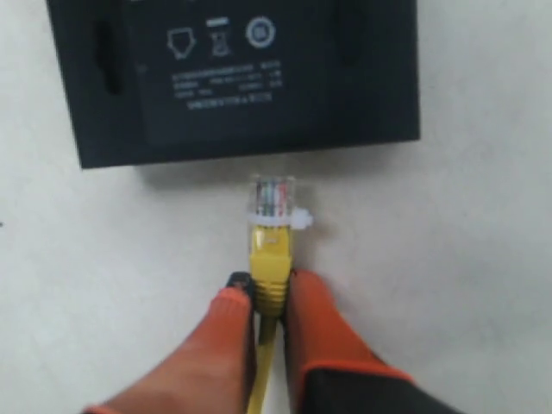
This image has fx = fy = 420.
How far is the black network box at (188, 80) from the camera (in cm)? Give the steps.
True span ≈ 8.1 cm
Edges: (64, 84), (418, 75)
Span in pixels = √((418 - 64)² + (84 - 75)²) = 354 px
Distance from the camera = focal length × true span / span in pixels = 420 × 8.1 / 354 = 9.6 cm
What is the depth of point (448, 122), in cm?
11.2
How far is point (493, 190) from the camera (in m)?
0.114
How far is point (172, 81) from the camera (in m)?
0.098
